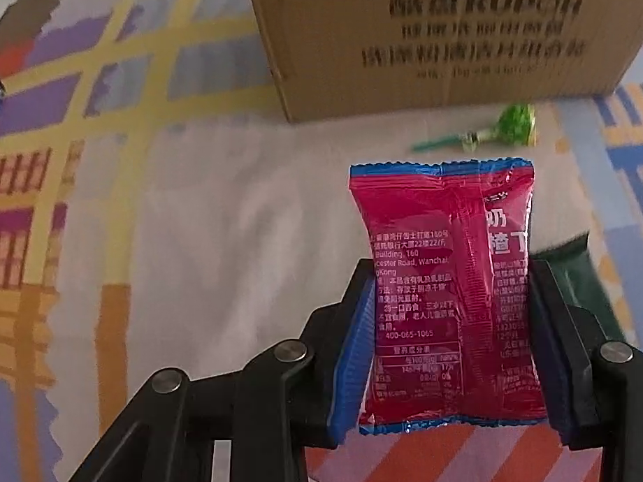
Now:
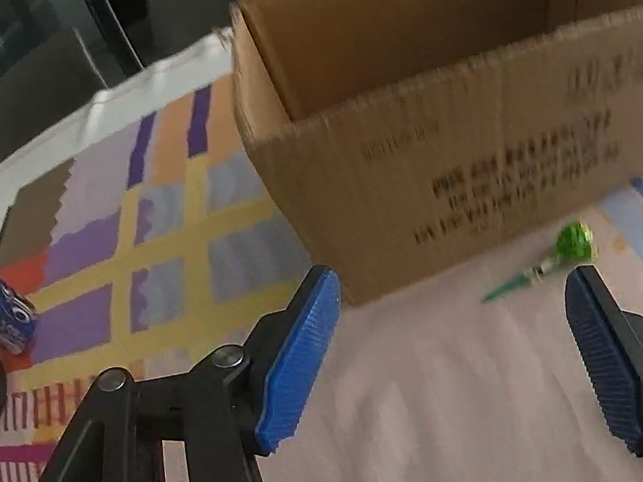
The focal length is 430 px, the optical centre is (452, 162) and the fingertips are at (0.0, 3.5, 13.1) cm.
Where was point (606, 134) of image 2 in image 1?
[573, 24]
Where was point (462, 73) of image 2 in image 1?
out of view
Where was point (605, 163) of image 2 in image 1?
[568, 58]
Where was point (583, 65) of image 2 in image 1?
out of view
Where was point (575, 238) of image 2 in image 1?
[517, 115]
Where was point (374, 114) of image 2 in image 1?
out of view
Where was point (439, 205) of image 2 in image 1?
[393, 28]
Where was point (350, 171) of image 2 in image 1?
out of view
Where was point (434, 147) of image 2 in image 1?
out of view
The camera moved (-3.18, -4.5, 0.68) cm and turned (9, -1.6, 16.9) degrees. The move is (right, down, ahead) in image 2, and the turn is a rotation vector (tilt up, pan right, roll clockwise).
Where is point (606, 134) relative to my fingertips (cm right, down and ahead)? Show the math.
Same point in image 1: (573, 24)
Lens distortion: too large to triangulate
Depth by eye ≈ 23.1 cm
Right of the camera ≈ 8.7 cm
Down from the camera ≈ -1.6 cm
From the fingertips = (right, down, depth) - fingertips = (8.7, -1.6, 23.1) - (0.0, 3.5, 13.1) = (8.7, -5.1, 10.0) cm
Is that point where the fingertips would close? no
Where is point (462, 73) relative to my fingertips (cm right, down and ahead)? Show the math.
Same point in image 1: out of view, so can't triangulate
Depth by eye ≈ 15.9 cm
Right of the camera = (x - centre x) × depth / focal length = (462 - 452) × 15.9 / 430 = 0.4 cm
Down from the camera = (y - centre y) × depth / focal length = (73 - 162) × 15.9 / 430 = -3.3 cm
From the fingertips = (right, down, depth) - fingertips = (0.4, -3.3, 15.9) - (0.0, 3.5, 13.1) = (0.4, -6.8, 2.8) cm
Is that point where the fingertips would close? no
